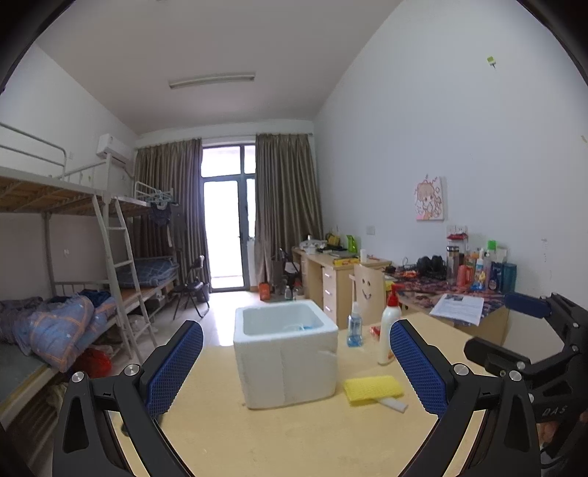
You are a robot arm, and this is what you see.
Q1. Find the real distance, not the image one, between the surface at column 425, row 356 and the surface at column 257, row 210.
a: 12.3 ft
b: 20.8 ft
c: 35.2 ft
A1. a

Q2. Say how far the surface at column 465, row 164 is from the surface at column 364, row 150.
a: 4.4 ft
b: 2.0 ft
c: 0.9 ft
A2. a

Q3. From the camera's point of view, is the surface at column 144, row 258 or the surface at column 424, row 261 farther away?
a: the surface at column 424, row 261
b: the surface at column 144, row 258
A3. b

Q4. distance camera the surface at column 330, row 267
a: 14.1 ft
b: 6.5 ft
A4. b

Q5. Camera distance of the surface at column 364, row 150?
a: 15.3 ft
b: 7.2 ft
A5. b

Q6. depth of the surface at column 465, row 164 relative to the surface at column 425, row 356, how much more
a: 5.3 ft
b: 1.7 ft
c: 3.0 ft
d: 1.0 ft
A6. c

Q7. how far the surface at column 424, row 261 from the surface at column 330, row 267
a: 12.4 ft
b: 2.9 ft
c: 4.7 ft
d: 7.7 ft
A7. b

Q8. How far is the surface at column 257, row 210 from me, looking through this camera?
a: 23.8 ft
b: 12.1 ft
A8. b

